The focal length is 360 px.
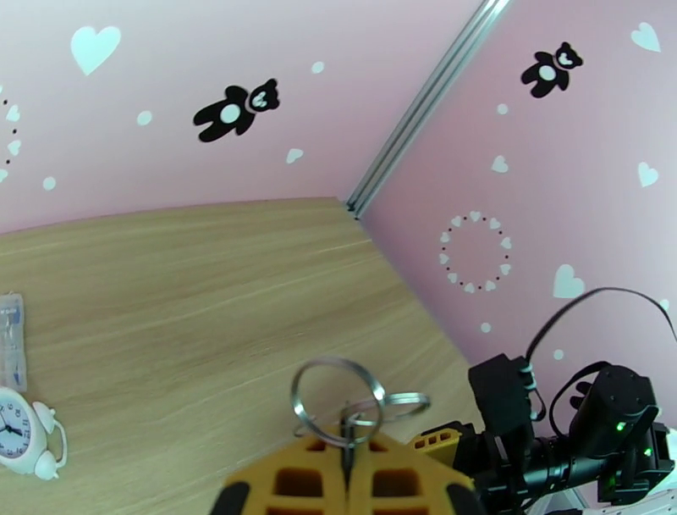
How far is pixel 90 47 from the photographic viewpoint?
262 mm

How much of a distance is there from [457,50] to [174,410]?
823 millimetres

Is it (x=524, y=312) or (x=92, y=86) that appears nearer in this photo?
(x=92, y=86)

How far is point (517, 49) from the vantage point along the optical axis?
1.864 ft

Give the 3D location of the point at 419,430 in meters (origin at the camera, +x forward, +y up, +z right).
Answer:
(0.491, -0.250, 0.108)

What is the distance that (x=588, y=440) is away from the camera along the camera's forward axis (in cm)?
20.0

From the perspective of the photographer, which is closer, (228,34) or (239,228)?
(228,34)

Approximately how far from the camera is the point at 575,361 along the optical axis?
0.582 m

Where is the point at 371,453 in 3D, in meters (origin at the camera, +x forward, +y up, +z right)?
(0.075, -0.044, 0.005)

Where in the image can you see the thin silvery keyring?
(349, 423)

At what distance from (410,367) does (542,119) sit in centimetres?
53.3

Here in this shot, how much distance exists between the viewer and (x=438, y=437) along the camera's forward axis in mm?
278

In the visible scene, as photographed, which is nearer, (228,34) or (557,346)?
(228,34)

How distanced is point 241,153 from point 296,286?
0.246m

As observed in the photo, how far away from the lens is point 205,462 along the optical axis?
31.7 centimetres

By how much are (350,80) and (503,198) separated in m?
0.376

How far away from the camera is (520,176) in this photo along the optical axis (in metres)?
0.625

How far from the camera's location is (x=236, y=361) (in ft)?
1.405
